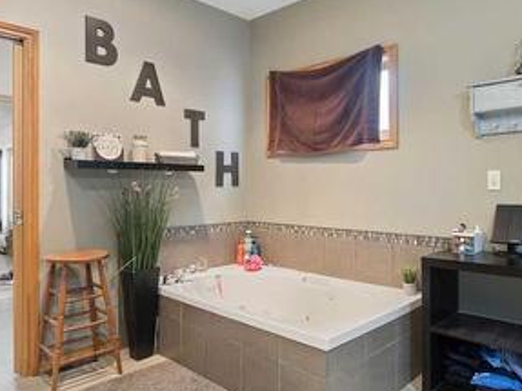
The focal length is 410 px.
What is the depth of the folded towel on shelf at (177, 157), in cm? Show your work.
Endpoints: (155, 157), (200, 157)
True span ≈ 31.9 cm
Apparent span = 200 − 155 = 45 px
Distance from the camera = focal length × true span ÷ apparent span = 410 × 31.9 ÷ 45 = 290.6 cm
